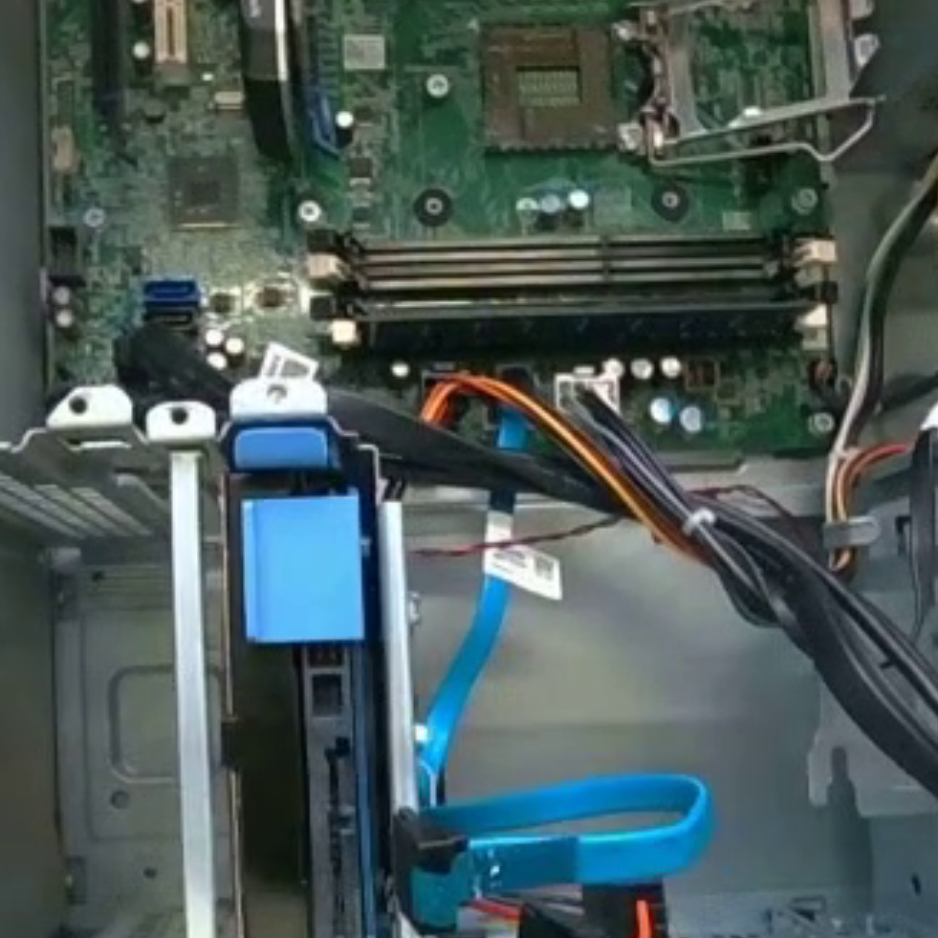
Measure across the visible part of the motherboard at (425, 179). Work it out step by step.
True size ≈ 24.6 cm
Edge pixels: (47, 179), (827, 179)
Apparent size = 827 − 47 = 780 px
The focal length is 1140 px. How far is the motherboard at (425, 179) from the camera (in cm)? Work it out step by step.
Distance from the camera = focal length × true size / apparent size = 1140 × 24.6 / 780 = 36.0 cm
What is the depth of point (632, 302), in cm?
35.4
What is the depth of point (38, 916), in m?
0.309
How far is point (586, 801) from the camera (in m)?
0.237
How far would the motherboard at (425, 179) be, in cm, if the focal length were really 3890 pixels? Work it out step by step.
Distance from the camera = focal length × true size / apparent size = 3890 × 24.6 / 780 = 122.7 cm
